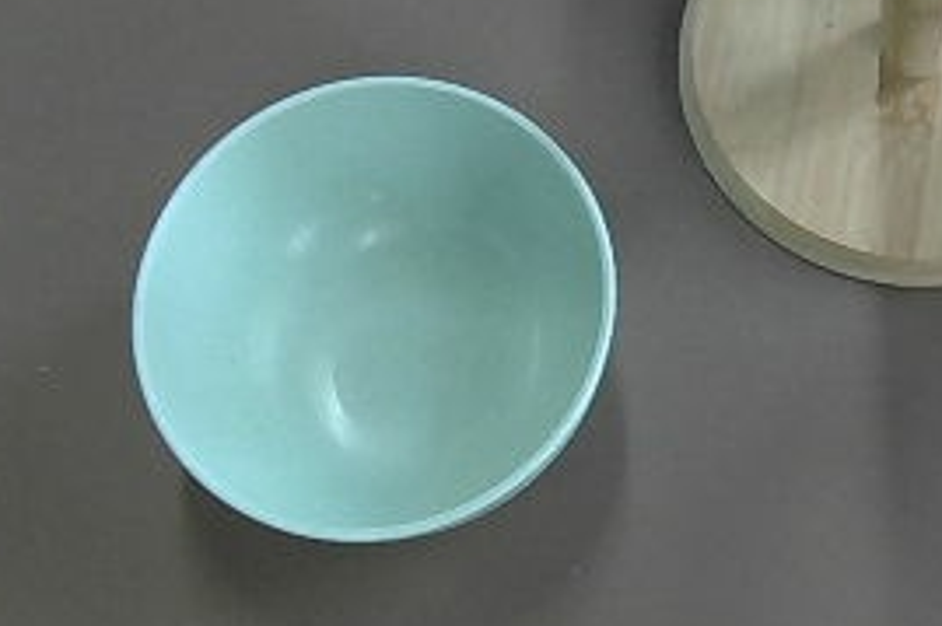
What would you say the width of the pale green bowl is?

About 13.4 centimeters.

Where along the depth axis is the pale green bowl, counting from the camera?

About 49.1 centimeters.

